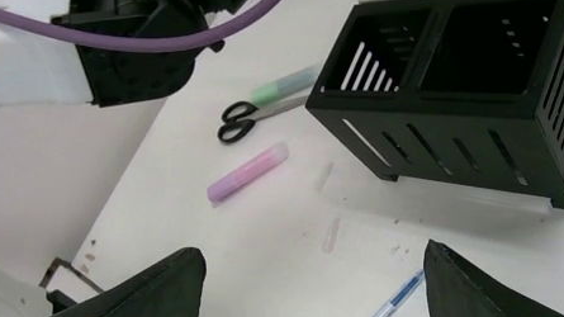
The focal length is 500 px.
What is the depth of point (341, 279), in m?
0.471
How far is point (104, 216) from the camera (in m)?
0.783
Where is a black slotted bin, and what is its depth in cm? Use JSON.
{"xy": [510, 79], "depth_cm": 41.0}
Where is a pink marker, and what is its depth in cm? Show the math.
Pixel: (275, 155)
Edges: (208, 197), (287, 148)
Apparent span = sqrt((287 - 208)^2 + (197 - 148)^2) = 93 px
Physical span ≈ 11.8 cm
Distance from the camera = focal length * physical span / apparent span = 500 * 11.8 / 93 = 63.4 cm
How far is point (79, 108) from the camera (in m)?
0.785
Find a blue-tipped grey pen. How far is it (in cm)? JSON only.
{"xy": [411, 285], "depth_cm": 42.4}
